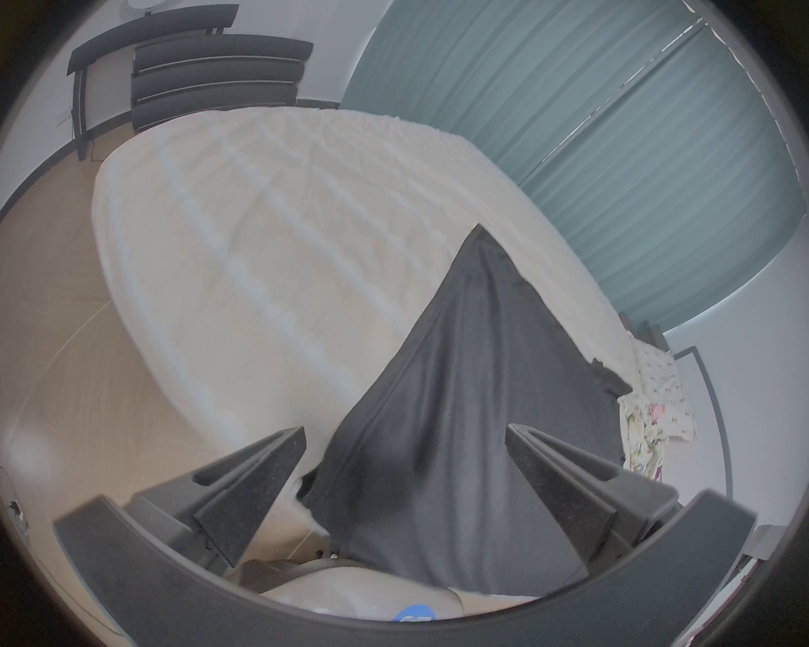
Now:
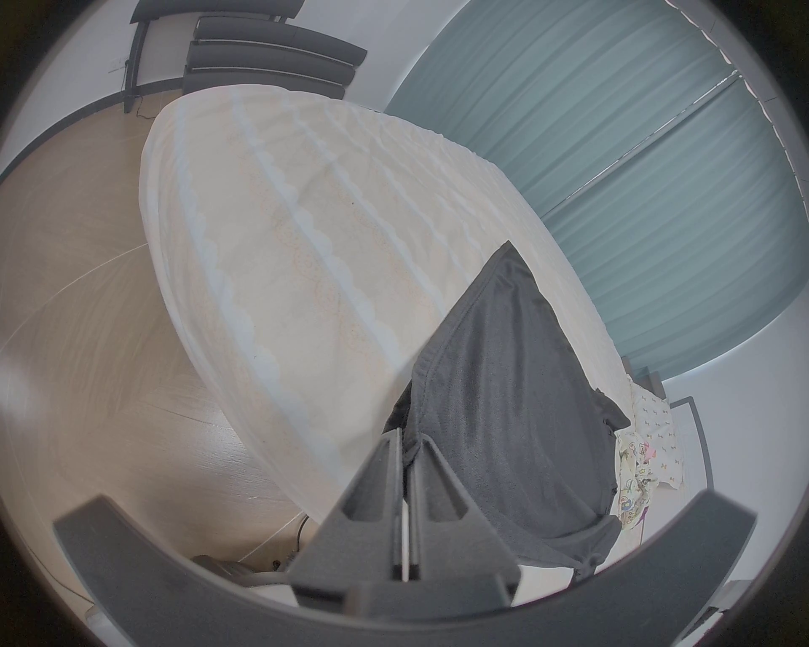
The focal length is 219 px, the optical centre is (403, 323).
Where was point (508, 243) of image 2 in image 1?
[479, 226]
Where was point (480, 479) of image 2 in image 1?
[457, 495]
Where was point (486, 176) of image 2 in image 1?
[452, 152]
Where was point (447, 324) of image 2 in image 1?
[407, 343]
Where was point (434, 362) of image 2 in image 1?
[393, 391]
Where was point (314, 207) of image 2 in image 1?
[249, 250]
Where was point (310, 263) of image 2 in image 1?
[250, 317]
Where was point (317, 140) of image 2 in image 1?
[249, 166]
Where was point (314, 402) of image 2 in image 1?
hidden
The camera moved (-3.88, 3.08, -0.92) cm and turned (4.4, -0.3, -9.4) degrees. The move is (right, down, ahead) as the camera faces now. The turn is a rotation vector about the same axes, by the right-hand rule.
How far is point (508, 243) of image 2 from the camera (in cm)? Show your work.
Match in image 1: (479, 226)
Lens distortion: too large to triangulate
Depth ~ 37.4 cm
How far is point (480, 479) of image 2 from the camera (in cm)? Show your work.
Match in image 1: (457, 495)
Lens distortion: too large to triangulate
Depth ~ 13.9 cm
